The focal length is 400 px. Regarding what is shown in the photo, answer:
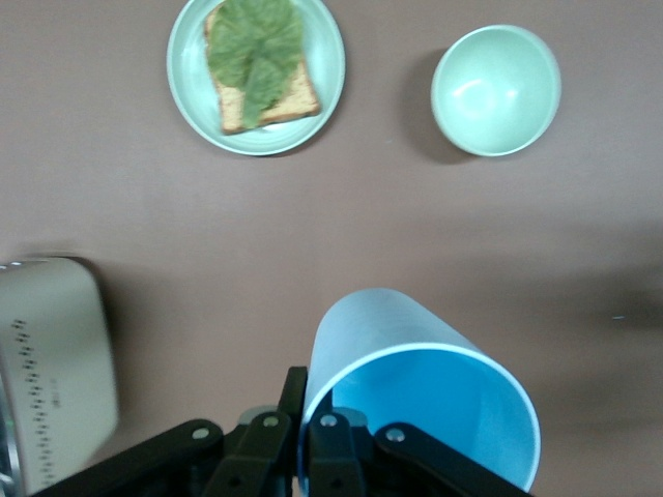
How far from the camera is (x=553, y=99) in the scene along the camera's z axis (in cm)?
43.0

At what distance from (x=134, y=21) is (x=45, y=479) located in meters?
0.503

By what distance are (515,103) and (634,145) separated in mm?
168

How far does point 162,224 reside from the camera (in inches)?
19.74

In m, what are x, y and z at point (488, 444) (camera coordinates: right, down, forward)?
(0.054, 0.068, 0.141)

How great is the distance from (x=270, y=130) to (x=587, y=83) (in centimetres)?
38.7

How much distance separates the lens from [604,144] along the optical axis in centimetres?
49.1

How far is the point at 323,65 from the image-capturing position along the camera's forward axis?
1.538ft

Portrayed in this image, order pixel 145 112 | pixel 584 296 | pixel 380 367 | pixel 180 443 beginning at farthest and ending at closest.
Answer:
pixel 584 296 > pixel 145 112 > pixel 380 367 > pixel 180 443

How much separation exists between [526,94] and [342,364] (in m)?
0.454

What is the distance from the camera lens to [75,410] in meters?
0.431

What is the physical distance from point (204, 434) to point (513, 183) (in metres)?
0.485

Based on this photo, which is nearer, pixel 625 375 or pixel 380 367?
pixel 380 367

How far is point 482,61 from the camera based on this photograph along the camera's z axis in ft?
1.490

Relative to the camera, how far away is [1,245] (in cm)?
50.3

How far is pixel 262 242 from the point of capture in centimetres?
50.6

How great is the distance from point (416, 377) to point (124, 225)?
44.4 cm

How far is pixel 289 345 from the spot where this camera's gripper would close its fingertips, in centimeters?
36.9

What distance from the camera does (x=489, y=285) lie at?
51.5cm

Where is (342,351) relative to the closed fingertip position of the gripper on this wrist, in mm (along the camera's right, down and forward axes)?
(13, -31, -35)

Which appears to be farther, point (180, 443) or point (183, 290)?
point (183, 290)

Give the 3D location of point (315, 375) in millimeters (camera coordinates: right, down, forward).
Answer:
(-7, 43, 140)

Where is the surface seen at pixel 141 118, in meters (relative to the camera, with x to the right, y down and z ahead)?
(-0.234, -0.163, 0.483)

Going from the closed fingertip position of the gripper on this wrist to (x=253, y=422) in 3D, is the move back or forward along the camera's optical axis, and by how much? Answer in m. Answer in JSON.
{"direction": "back", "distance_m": 0.047}

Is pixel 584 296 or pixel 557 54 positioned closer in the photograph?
pixel 557 54

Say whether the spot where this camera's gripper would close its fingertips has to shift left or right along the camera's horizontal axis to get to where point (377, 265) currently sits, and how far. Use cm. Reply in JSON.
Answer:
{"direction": "right", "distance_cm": 6.5}

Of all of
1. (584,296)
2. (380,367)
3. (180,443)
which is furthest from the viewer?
(584,296)
